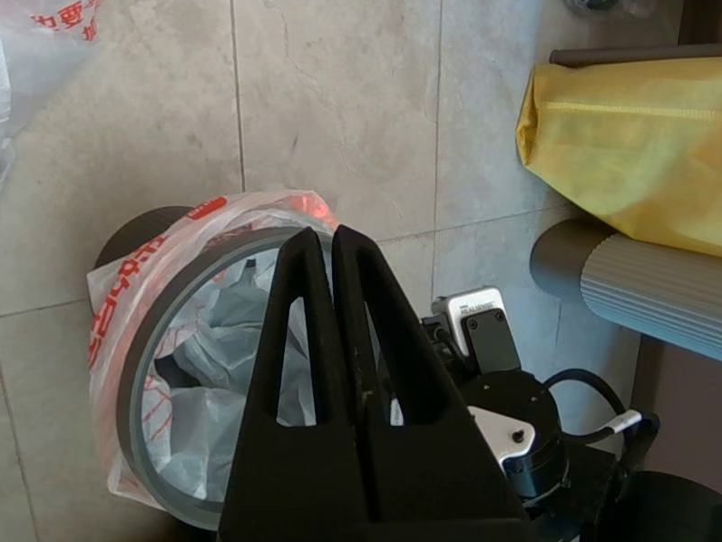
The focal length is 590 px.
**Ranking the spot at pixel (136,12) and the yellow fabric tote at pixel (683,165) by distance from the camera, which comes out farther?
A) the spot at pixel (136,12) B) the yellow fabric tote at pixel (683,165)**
B

